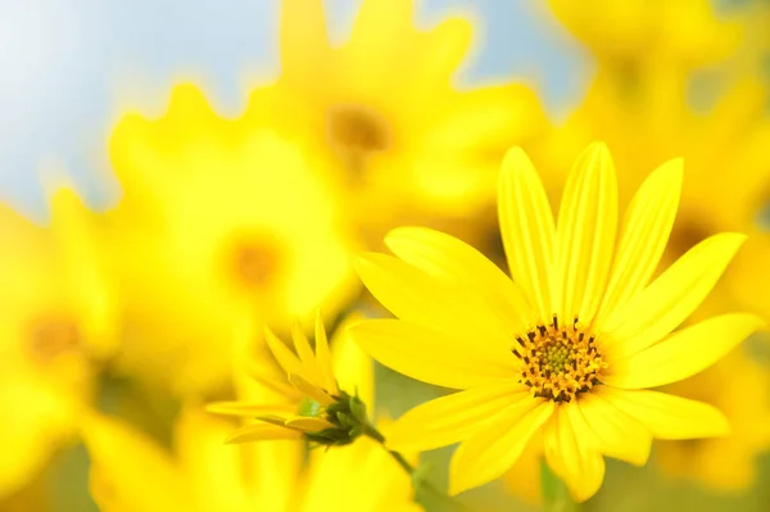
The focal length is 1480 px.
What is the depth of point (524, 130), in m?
0.279
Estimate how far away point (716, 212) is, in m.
0.278
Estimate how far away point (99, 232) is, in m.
0.282
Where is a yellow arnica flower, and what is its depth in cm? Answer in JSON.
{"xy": [552, 327], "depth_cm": 26.4}
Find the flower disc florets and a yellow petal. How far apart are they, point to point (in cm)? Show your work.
Flower disc florets: pixel (560, 361), depth ≈ 26.1 cm
Yellow petal: pixel (587, 232), depth ≈ 26.7 cm
Gap across the image ≈ 2.3 cm
Depth gap = 26.7 − 26.1 = 0.6 cm
Distance = √(gap across the image² + depth gap²) = √(2.3² + 0.6²) = 2.4 cm
